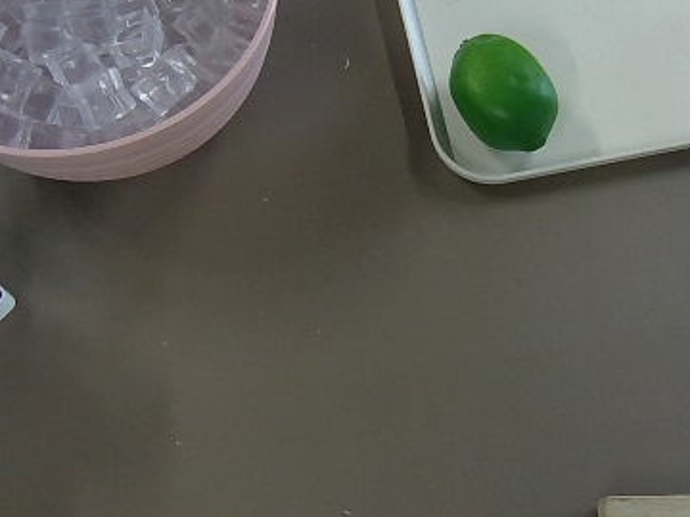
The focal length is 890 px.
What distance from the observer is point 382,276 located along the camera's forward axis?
1.564 feet

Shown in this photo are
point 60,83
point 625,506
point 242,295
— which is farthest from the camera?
point 242,295

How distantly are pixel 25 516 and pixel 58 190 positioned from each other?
0.174m

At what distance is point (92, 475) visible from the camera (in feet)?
1.464

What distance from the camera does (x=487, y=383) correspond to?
1.490ft

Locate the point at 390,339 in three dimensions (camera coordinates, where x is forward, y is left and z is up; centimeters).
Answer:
(46.4, -2.4, -4.3)

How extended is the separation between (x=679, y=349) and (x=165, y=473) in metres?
0.269

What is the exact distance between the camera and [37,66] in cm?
44.6

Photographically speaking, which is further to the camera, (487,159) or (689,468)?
(487,159)

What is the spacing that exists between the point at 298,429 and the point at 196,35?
0.671 feet

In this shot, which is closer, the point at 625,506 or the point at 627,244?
the point at 625,506

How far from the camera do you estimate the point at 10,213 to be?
0.498m

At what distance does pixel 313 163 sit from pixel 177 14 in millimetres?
107

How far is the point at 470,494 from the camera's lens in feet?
1.426

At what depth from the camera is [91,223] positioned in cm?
49.5

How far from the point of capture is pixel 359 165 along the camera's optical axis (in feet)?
1.644

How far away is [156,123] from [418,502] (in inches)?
8.78

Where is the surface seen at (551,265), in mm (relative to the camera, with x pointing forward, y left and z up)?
(476, -111, -4)

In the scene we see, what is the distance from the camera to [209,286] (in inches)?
18.85

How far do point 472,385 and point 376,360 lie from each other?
51 mm

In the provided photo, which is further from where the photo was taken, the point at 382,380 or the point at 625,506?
the point at 382,380

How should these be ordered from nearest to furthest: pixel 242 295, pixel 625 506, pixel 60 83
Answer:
pixel 625 506
pixel 60 83
pixel 242 295

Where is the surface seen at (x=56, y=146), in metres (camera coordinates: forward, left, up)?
(0.434, 0.137, 0.054)
